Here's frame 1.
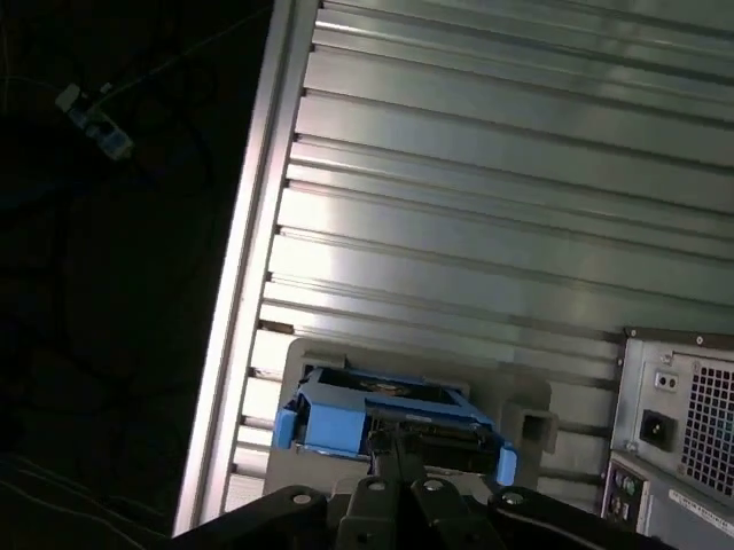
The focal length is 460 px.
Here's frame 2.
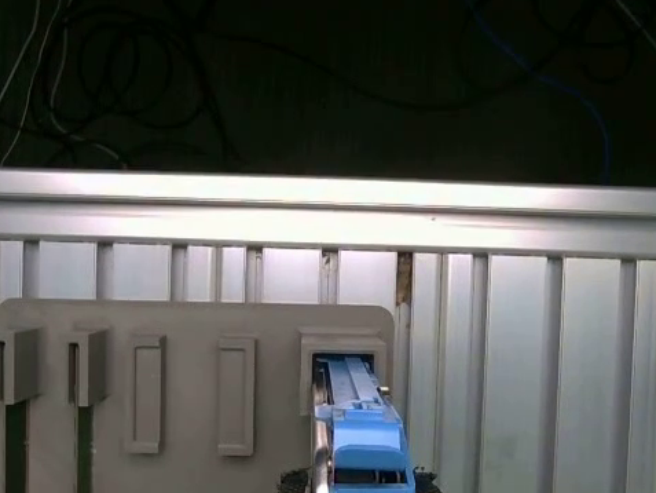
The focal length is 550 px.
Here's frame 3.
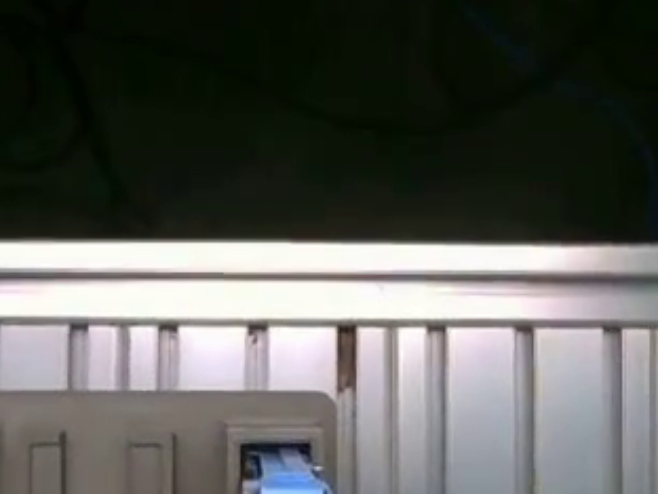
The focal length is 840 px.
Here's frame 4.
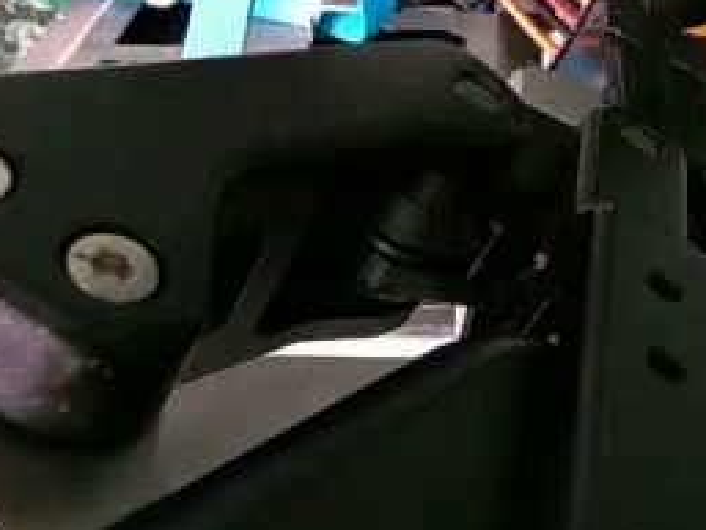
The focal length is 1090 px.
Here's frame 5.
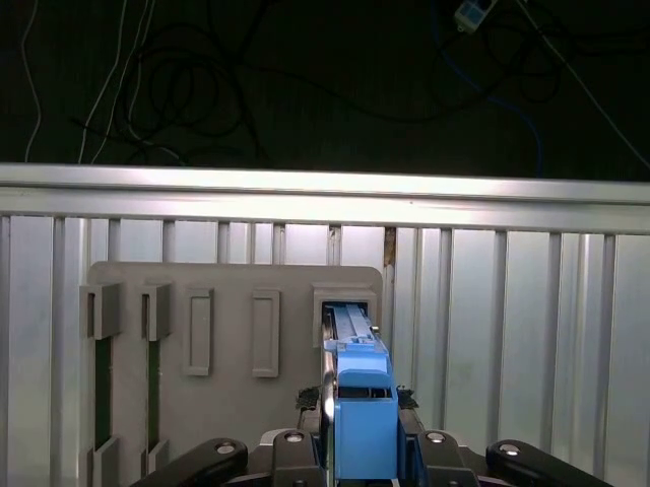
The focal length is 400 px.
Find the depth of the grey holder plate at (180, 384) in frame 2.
27.2 centimeters
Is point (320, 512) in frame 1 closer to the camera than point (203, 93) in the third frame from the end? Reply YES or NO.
YES
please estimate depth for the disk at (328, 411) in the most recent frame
13.9 centimeters
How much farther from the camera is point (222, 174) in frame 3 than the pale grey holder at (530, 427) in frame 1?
85.2 centimeters
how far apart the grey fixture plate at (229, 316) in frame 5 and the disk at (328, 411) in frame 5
15.5 centimeters
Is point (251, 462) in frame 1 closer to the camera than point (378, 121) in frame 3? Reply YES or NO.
YES
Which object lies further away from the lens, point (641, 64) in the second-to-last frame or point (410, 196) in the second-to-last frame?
point (641, 64) in the second-to-last frame
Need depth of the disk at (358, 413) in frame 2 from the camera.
15.6 centimeters
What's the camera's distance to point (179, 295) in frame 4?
7.7 centimeters
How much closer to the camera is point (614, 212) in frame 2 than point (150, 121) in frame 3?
90.8 centimeters
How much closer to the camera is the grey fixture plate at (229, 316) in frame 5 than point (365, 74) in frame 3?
94.8 centimeters
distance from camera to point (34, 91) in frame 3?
119.3 centimeters
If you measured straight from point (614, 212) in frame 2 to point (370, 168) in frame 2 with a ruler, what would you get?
83.2 centimeters
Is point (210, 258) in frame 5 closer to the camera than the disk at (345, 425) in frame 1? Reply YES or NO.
NO
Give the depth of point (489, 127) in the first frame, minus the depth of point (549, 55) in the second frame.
-72.7 centimeters
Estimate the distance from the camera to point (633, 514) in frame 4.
6.9 centimeters
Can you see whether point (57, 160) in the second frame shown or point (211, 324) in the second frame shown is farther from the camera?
point (57, 160) in the second frame shown
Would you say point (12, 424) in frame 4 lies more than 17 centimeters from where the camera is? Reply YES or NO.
NO
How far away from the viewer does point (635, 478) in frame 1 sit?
32.4 centimeters
